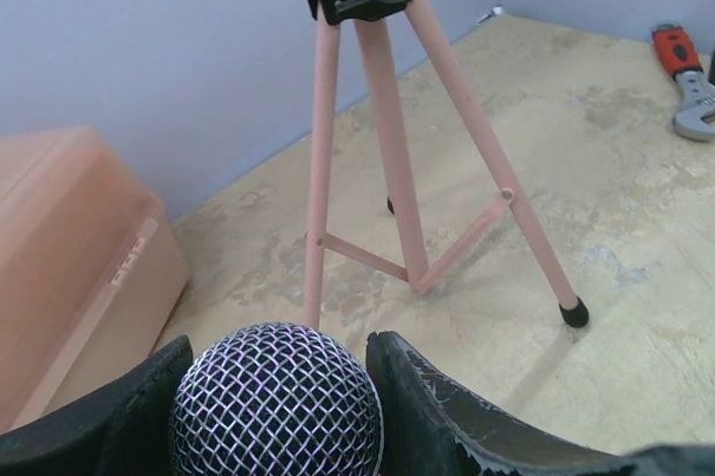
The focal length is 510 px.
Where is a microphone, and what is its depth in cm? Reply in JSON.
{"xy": [277, 415], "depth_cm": 9.8}
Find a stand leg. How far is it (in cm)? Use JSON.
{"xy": [329, 33], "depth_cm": 27.8}
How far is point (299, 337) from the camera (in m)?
0.113
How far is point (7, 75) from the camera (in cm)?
53.7
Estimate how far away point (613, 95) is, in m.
0.608
